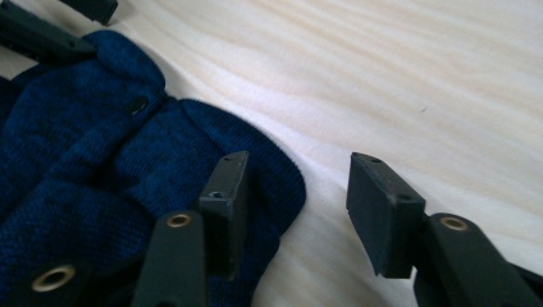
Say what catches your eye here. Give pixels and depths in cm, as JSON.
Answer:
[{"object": "knit", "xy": [96, 192], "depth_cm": 8.8}]

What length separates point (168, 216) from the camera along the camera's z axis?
6.7 centimetres

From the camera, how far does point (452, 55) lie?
0.14 meters

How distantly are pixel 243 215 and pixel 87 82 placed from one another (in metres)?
0.11

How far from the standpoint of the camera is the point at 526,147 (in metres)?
0.12

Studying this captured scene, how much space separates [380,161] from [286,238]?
0.05 m

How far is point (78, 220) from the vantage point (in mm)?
81

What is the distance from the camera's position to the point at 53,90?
12.2 cm

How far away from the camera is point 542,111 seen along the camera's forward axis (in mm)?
124

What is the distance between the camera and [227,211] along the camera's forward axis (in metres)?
0.07

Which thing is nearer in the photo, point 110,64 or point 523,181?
point 523,181

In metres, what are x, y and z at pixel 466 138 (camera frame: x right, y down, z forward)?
(0.087, -0.006, 0.123)

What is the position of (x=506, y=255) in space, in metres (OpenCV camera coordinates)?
(0.087, 0.038, 0.102)

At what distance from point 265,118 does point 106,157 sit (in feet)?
0.24

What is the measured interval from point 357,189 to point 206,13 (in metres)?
0.15

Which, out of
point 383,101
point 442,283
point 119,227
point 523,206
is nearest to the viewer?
point 442,283

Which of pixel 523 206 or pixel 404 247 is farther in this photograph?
pixel 523 206

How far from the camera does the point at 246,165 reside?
3.49 inches
